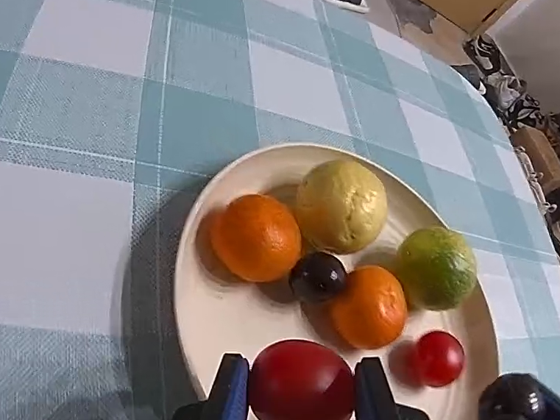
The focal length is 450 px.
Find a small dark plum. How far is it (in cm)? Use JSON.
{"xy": [318, 276], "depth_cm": 21.8}
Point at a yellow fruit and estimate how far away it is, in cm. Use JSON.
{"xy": [341, 207], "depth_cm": 22.3}
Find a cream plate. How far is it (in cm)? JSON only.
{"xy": [211, 232], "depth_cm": 21.3}
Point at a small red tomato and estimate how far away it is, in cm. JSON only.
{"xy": [437, 357], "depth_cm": 24.2}
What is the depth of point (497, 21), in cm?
265.4
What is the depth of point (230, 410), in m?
0.10
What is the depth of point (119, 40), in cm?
25.7
